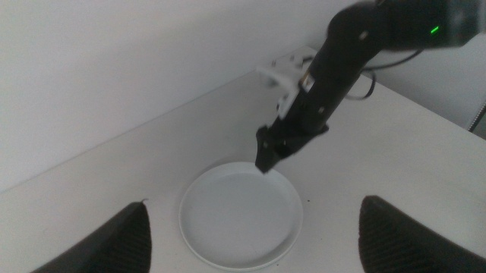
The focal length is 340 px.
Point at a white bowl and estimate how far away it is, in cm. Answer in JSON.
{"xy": [239, 216], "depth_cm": 54.3}
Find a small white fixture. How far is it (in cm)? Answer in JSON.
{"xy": [285, 76], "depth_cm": 43.4}
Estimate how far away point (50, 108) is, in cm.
56.3
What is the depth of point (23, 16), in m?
0.464
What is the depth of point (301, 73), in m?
0.435
